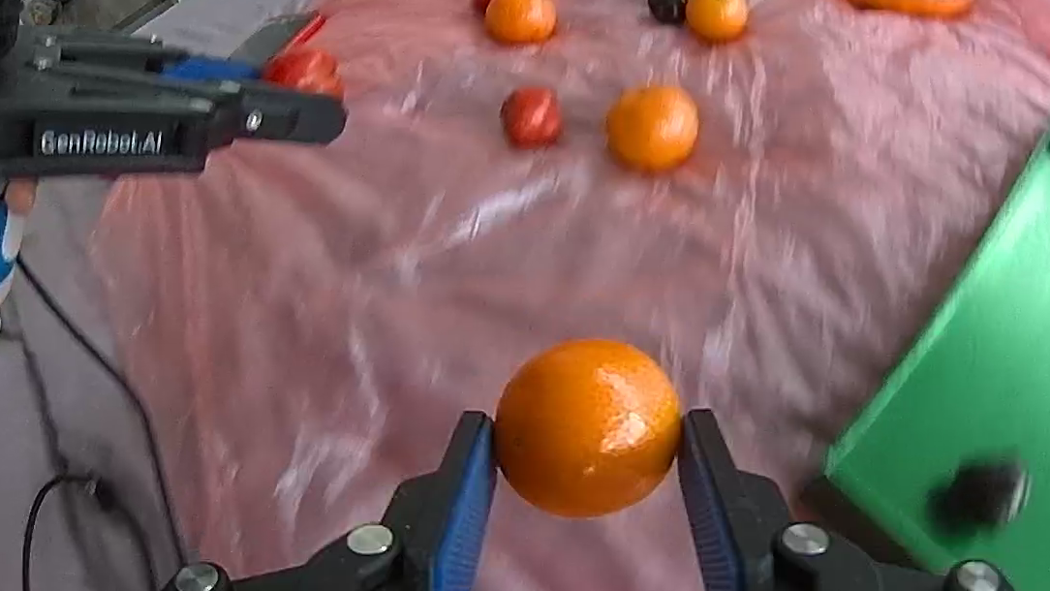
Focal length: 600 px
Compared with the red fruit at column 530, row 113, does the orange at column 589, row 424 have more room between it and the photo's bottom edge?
no
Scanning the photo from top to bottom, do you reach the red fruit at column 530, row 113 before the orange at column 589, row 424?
yes
